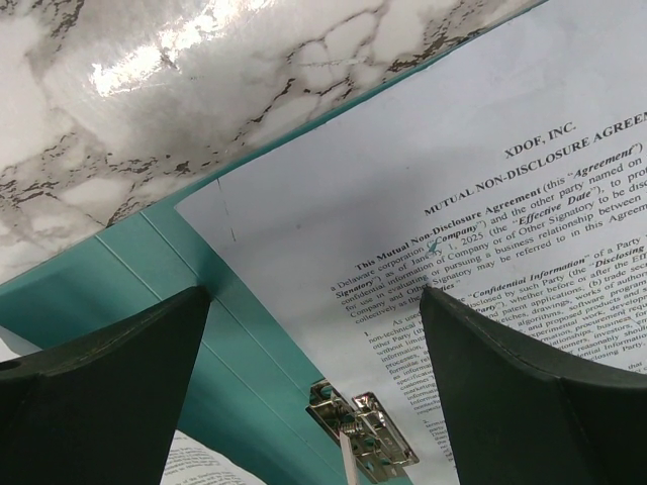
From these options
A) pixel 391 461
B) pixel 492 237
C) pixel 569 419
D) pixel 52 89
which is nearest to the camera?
pixel 569 419

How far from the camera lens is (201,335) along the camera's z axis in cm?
15.2

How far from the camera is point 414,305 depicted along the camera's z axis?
0.15 metres

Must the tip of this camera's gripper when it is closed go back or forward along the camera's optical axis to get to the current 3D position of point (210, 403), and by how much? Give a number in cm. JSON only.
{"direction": "forward", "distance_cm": 4.2}

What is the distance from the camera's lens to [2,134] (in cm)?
11.8

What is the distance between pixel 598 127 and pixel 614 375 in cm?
7.5

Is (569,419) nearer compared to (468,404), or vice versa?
(569,419)

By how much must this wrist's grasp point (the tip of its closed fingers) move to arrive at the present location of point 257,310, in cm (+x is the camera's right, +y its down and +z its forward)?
(-2.1, 0.6, 0.6)

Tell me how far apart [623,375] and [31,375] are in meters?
0.10

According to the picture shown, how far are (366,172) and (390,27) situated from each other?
0.04m

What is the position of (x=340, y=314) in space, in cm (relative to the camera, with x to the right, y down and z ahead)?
(0.5, 2.6, 15.3)

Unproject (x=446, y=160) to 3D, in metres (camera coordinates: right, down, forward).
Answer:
(0.035, -0.026, 0.116)

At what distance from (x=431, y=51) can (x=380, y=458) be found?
0.19m

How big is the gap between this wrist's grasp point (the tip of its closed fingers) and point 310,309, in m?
0.006

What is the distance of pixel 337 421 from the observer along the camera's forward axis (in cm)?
19.1

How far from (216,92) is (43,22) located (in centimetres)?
4.5

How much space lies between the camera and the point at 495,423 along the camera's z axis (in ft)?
0.28

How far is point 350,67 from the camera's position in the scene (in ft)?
0.35

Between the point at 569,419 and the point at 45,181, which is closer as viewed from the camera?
the point at 569,419

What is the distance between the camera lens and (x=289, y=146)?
11.7 centimetres

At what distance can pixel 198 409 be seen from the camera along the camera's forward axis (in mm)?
194

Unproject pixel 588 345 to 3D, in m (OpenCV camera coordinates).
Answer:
(0.107, 0.040, 0.159)

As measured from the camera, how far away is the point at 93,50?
104 mm

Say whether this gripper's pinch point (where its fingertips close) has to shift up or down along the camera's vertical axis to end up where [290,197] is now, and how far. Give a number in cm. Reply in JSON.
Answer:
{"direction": "up", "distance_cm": 3.5}

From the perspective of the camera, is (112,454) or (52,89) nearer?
(112,454)

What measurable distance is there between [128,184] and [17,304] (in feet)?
0.26

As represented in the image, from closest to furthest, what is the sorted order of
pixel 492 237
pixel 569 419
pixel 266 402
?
pixel 569 419
pixel 492 237
pixel 266 402
